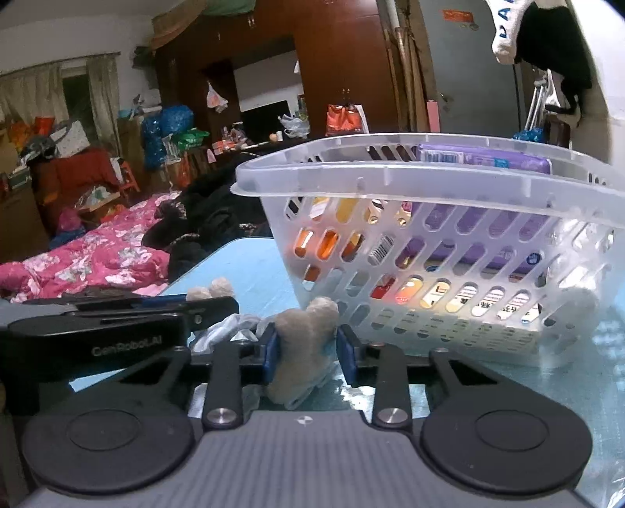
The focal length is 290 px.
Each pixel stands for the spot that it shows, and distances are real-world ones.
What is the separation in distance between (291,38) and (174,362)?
9.445ft

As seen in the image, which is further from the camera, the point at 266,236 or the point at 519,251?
the point at 266,236

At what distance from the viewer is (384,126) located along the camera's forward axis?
2119 millimetres

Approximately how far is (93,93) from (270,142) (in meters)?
2.392

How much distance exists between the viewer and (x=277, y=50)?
2389mm

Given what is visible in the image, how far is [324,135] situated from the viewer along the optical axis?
2359mm

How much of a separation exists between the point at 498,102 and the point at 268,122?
2.217 m

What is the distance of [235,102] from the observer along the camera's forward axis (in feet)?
9.751

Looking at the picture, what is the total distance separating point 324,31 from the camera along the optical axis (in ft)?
6.110

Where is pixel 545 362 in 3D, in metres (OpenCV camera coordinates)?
(0.167, 0.070, 0.148)

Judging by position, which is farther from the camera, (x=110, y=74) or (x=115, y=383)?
(x=110, y=74)

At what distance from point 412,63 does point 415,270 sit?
2.696m

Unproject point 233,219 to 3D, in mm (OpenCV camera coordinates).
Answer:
(-289, -162, 1061)

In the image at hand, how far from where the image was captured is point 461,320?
0.167m

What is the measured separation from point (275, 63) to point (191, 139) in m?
1.229

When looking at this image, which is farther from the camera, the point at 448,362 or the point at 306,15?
the point at 306,15

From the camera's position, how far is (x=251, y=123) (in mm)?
2821

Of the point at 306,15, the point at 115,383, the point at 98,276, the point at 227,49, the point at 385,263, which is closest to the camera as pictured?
the point at 115,383

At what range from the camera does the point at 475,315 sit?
0.161 metres

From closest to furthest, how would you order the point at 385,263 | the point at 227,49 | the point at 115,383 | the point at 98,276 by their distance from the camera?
the point at 115,383
the point at 385,263
the point at 98,276
the point at 227,49

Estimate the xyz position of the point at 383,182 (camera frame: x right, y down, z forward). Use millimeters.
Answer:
(34, -38, 130)

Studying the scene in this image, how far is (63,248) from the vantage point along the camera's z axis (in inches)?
43.43

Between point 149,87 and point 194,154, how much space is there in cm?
142.5
